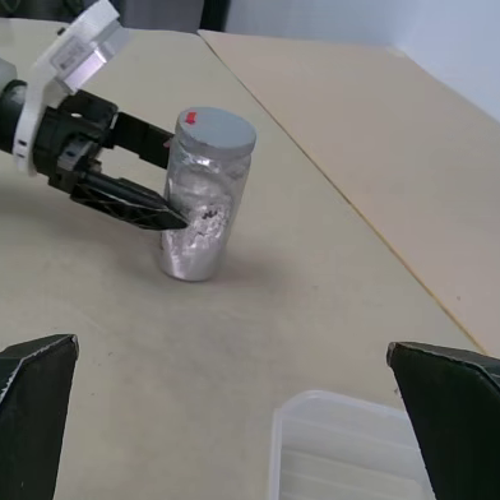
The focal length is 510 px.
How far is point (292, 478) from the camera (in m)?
0.272
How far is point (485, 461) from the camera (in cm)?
7.3
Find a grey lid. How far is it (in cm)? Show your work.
Pixel: (213, 133)
Opposite edges: (178, 123), (254, 143)
Apparent size = √((254 − 178)² + (143 − 123)²) = 79 px
Real size ≈ 4.6 cm
Depth = focal length × real size ÷ apparent size = 510 × 4.6 ÷ 79 = 29.7 cm
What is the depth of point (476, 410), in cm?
7.5
